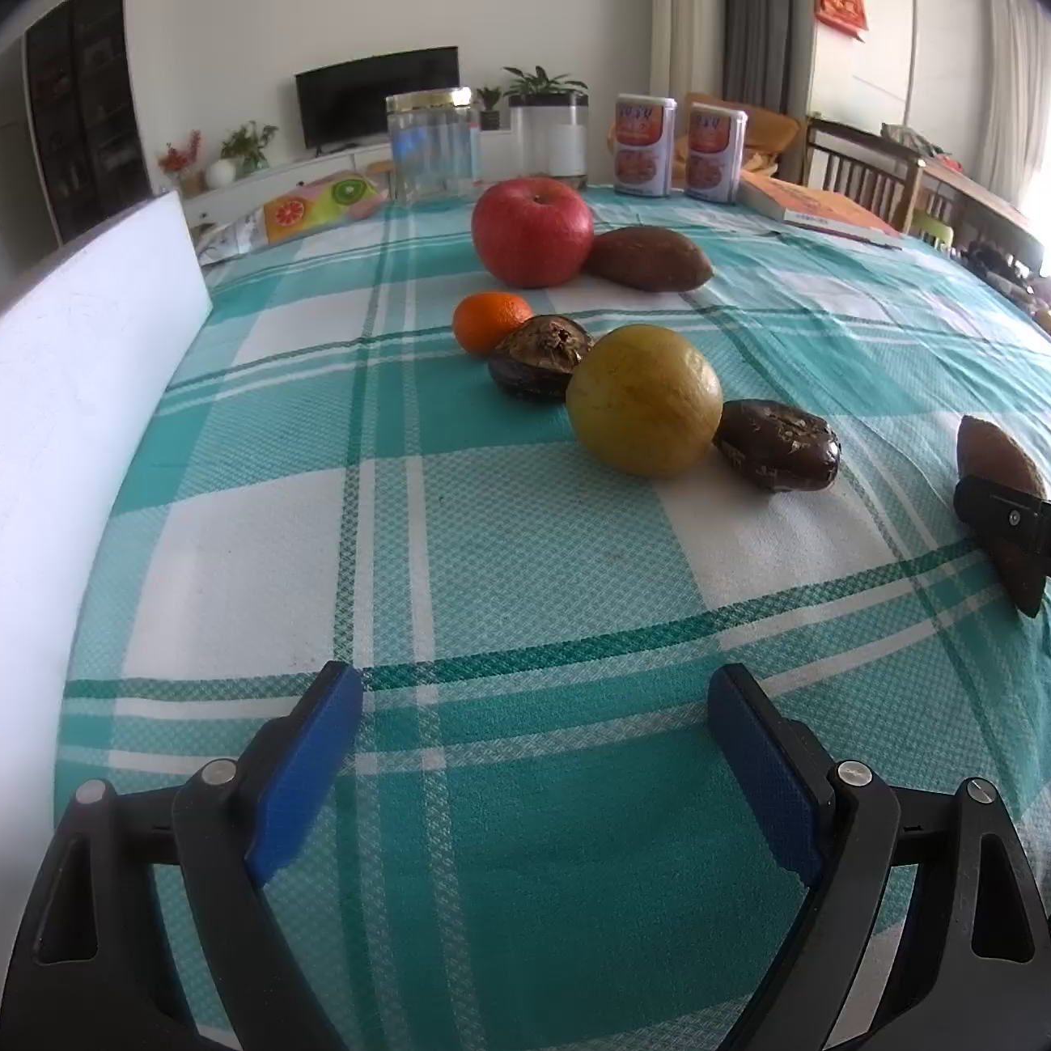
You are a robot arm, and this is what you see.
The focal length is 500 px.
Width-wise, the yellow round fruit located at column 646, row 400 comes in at 4.5 cm.
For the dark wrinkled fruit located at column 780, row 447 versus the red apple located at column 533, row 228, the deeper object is the red apple.
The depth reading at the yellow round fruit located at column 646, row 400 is 13.2 cm.
